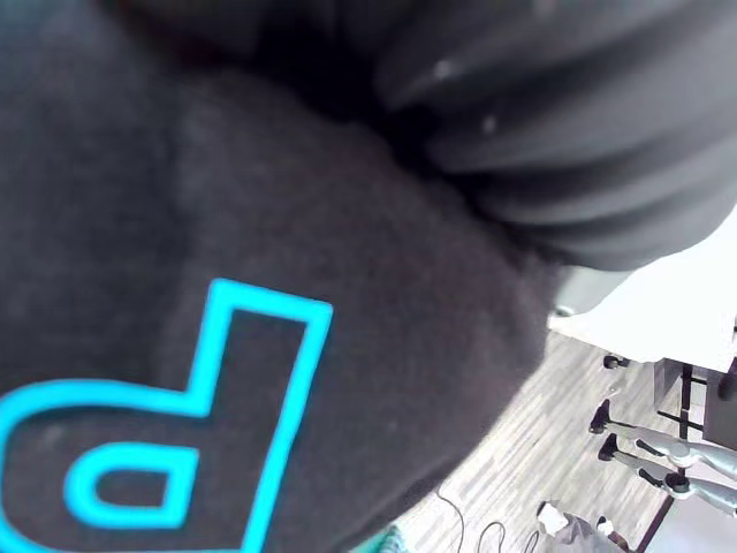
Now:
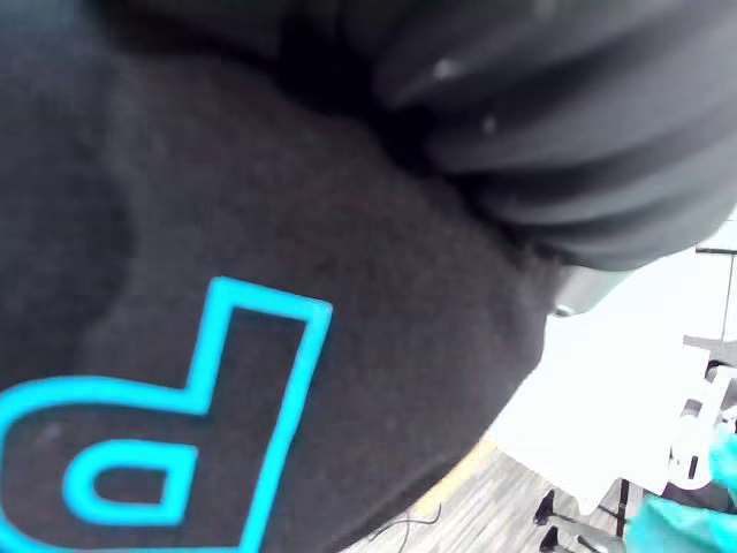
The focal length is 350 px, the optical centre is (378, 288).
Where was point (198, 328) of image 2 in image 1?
moved
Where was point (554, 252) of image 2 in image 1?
on the gripper
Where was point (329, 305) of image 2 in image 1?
moved
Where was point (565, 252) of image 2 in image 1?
on the gripper
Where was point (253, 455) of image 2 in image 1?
on the gripper
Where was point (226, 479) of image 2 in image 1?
on the gripper
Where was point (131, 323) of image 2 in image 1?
moved
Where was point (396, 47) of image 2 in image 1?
on the gripper
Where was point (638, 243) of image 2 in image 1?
on the gripper
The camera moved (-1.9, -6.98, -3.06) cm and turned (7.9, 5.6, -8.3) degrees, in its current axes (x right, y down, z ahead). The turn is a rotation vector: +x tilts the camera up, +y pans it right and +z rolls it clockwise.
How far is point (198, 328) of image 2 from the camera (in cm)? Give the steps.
Match in image 1: it moved, so can't triangulate
Depth by eye ≈ 5.5 cm
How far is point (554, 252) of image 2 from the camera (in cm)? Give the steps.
Match in image 1: it moves with the camera, so can't triangulate
Depth by eye ≈ 8.2 cm
